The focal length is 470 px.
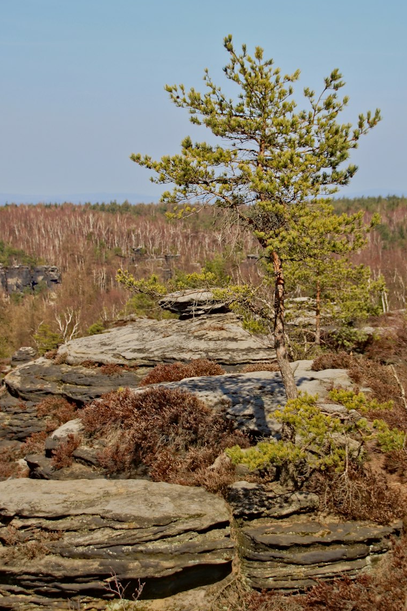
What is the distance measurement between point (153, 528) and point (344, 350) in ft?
35.2

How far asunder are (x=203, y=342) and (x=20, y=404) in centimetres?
982

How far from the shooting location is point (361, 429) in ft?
28.2

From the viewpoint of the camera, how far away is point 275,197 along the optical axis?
30.0 ft

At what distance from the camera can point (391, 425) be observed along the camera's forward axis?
11.1 meters

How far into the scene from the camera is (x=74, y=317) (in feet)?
238

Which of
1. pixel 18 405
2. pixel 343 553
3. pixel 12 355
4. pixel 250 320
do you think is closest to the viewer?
pixel 343 553

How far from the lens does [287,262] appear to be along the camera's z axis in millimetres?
10063

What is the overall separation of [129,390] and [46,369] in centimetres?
945

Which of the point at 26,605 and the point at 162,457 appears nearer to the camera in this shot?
the point at 26,605

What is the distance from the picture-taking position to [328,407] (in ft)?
33.4

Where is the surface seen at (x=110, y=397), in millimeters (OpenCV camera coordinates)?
(-2846, 2798, 14388)

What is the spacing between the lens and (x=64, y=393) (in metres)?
19.7

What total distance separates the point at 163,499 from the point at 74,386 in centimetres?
1065

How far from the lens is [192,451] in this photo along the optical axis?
38.4ft

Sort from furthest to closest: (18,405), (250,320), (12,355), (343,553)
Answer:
(12,355)
(18,405)
(250,320)
(343,553)

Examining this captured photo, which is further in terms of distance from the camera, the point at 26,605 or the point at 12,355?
the point at 12,355

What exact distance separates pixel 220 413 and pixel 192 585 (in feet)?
15.6

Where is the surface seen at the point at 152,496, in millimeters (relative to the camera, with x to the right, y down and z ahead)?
(-1065, 4013, 9863)

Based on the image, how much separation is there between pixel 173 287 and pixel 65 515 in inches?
209

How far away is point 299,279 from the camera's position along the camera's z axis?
13489 millimetres

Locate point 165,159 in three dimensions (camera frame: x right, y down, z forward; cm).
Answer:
(-74, -285, 925)
